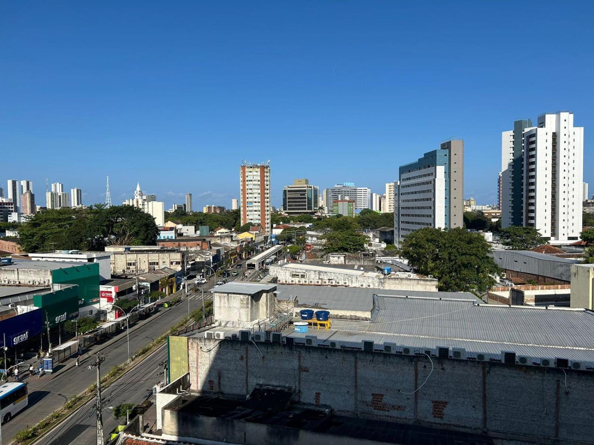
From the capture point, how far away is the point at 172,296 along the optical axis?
5416cm

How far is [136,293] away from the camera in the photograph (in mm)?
46750

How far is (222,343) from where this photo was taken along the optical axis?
21516 mm

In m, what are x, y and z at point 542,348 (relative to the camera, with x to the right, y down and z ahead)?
(10.80, 5.53, 19.78)

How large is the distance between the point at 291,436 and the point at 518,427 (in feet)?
28.5

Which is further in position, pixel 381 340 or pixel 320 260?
pixel 320 260

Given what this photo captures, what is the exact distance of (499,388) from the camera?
17375 mm

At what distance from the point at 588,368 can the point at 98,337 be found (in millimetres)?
32695

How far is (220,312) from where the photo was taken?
2494cm

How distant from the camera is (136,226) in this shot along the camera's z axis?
75.9 m

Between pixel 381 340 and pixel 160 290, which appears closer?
pixel 381 340

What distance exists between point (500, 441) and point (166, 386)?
46.1 ft

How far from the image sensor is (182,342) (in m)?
22.1

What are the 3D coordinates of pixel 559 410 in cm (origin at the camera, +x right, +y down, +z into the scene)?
(978, 702, 1677)

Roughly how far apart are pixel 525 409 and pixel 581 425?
1.89 meters

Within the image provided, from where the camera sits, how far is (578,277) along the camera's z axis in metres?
31.0

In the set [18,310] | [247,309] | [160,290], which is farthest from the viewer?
[160,290]

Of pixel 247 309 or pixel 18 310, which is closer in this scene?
pixel 247 309

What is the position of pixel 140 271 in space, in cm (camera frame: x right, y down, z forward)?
(-2129, 671, 6131)

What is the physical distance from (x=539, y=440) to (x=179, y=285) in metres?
48.5

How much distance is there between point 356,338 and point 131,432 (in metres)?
10.9

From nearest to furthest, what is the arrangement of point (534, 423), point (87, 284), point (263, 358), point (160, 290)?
point (534, 423) → point (263, 358) → point (87, 284) → point (160, 290)

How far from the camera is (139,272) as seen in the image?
61156 millimetres
